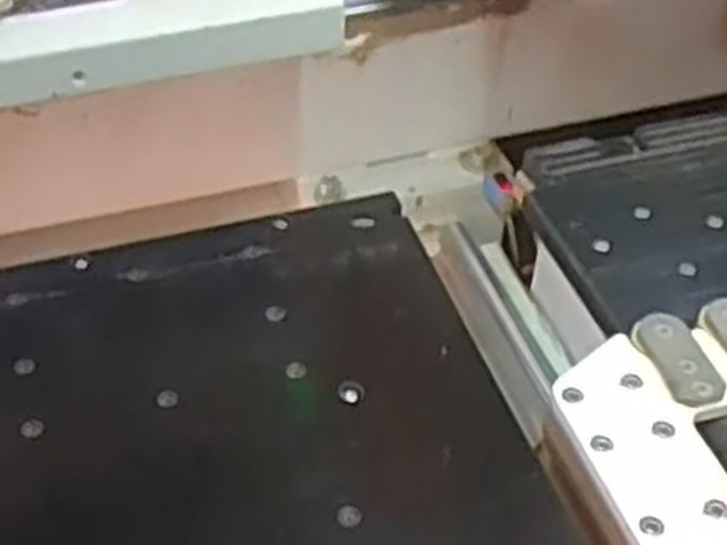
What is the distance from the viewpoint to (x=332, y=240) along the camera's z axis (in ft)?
2.087

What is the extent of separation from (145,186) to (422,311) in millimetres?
466

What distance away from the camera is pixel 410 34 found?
91.6 centimetres

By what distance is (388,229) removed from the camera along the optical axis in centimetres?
64.3

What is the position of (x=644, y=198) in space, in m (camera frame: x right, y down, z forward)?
(0.169, -0.043, 0.665)

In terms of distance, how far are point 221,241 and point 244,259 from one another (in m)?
0.022

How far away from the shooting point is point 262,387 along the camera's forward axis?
0.545 metres

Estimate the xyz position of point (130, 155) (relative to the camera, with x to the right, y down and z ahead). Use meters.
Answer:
(-0.210, -0.105, 0.940)

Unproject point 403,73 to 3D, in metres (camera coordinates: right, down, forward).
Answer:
(0.032, -0.171, 0.940)

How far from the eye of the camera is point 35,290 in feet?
1.987

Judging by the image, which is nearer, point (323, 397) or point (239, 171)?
point (323, 397)

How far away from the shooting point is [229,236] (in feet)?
2.119

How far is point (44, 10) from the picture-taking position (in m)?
0.572

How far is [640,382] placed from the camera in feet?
1.770

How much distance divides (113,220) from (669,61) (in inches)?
21.32

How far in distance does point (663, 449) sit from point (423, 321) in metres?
0.142

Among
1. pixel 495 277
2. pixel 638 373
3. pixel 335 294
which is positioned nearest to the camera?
pixel 638 373

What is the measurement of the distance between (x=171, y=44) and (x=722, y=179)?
345mm

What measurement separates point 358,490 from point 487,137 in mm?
561

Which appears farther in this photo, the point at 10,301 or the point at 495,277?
the point at 495,277

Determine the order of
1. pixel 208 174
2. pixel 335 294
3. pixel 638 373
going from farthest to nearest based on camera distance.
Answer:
pixel 208 174 > pixel 335 294 > pixel 638 373

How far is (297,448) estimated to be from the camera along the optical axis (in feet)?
1.698
